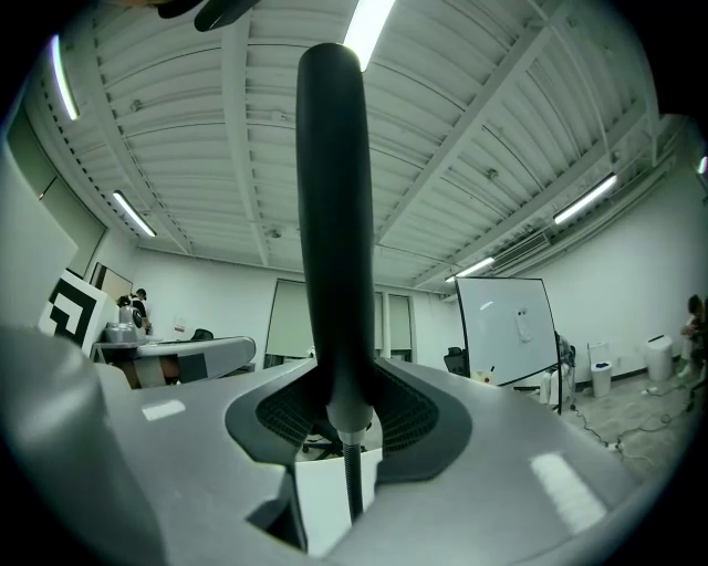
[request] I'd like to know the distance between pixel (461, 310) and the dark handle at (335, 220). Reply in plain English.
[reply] About 1.36m.
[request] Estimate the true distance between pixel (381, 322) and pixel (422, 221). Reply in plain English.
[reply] My estimate is 2.39m.
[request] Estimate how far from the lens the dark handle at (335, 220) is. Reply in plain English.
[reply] About 0.06m.
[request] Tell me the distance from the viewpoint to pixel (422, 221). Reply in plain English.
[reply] The camera is 2.24m from pixel (422, 221).
